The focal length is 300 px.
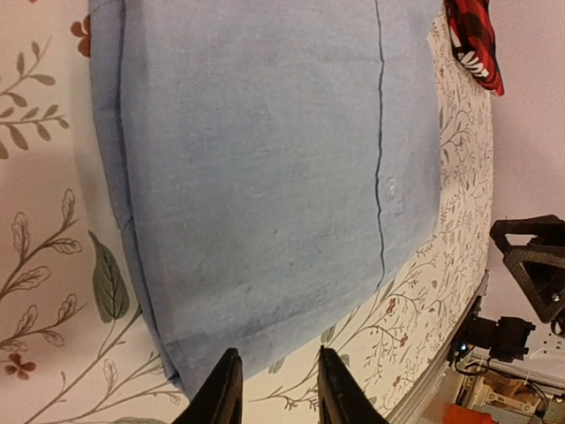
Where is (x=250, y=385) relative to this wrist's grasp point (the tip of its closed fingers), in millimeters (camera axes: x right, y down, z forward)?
(-17, 46, 52)

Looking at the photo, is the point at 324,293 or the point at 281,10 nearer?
the point at 281,10

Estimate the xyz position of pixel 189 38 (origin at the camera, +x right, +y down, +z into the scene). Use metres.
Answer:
(-0.034, -0.063, 0.097)

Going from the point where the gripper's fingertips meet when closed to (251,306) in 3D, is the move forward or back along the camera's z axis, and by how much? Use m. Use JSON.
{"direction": "forward", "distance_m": 0.039}

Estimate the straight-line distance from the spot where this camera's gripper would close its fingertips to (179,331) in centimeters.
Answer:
4.5

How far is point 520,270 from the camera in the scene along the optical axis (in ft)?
0.571

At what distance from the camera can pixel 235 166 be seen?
0.118 metres

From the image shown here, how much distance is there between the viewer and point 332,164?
0.155 m

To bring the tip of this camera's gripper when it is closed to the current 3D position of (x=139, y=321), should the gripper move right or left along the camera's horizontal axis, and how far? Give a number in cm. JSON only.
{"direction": "left", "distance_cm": 5.6}

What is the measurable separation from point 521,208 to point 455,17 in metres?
0.483

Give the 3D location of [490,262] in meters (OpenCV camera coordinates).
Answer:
(0.546, 0.142, 0.641)

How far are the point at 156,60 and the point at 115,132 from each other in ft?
0.094

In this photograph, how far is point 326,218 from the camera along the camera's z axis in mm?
158

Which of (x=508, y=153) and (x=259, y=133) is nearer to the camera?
(x=259, y=133)

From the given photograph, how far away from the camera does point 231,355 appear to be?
0.277ft

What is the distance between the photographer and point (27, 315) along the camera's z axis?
0.246ft

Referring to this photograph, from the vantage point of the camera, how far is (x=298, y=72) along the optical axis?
13.3 cm

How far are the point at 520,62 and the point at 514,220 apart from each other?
555mm

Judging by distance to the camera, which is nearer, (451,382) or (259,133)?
(259,133)

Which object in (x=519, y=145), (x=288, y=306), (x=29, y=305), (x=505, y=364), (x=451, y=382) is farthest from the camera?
(x=505, y=364)

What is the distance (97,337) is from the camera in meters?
0.093

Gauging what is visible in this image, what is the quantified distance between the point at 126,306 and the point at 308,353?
12.0 cm

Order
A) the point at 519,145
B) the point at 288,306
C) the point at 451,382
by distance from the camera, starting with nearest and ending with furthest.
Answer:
the point at 288,306 → the point at 519,145 → the point at 451,382

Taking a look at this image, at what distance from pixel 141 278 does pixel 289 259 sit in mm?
70

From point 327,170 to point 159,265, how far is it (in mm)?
95

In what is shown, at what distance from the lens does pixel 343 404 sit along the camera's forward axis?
0.199 ft

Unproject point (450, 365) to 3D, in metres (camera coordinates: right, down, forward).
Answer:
(0.338, 0.311, 0.474)
